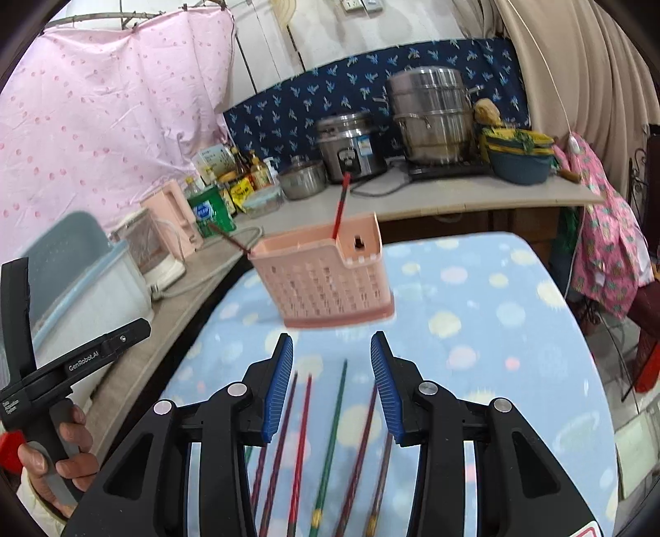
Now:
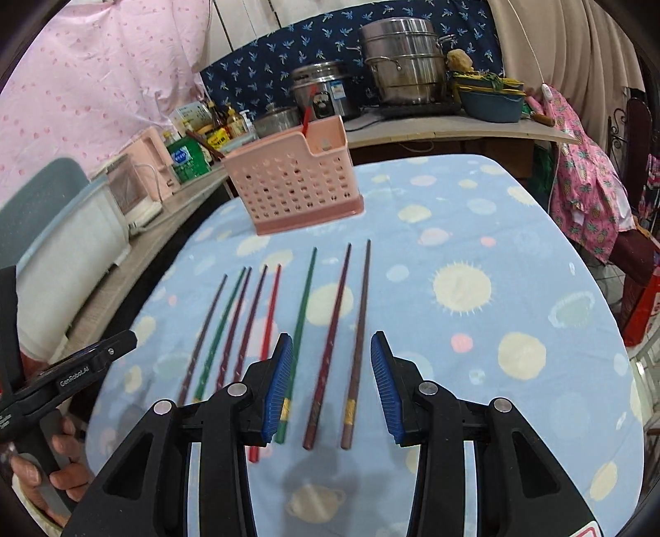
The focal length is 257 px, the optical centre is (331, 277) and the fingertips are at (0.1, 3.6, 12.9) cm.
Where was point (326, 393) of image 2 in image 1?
[352, 513]
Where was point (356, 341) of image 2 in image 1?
[381, 467]
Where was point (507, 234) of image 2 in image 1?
[532, 351]
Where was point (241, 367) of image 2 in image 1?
[275, 478]
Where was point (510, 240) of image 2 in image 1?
[534, 358]
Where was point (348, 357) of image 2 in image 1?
[373, 481]
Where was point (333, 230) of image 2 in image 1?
[363, 338]
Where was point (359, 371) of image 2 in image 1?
[381, 493]
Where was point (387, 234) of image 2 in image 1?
[417, 350]
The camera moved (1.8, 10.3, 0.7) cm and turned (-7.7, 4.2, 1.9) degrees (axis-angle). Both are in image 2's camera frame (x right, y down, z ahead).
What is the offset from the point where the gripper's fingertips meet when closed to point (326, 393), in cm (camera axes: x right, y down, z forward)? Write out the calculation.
Match in image 1: (352, 513)
Lens distortion: too large to triangulate
Estimated depth ≈ 19.4 cm
Right of the camera ≈ -0.4 cm
Down from the camera ≈ 9.5 cm
Offset = (right, down, depth) - fingertips = (-0.4, 9.5, 19.4) - (0.1, 3.6, 12.9) = (-0.5, 5.9, 6.5) cm
Between the fingers? no
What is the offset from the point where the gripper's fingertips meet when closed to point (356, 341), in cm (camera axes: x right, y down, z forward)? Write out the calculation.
Match in image 1: (381, 467)
Lens distortion: too large to triangulate
Estimated depth ≈ 22.3 cm
Right of the camera = (x - centre x) · depth / focal length = (356 - 331) · 22.3 / 257 = 2.2 cm
Down from the camera = (y - centre y) · depth / focal length = (341 - 277) · 22.3 / 257 = 5.6 cm
Offset = (right, down, depth) - fingertips = (2.2, 5.6, 22.3) - (0.1, 3.6, 12.9) = (2.1, 2.0, 9.4) cm
Between the fingers? no
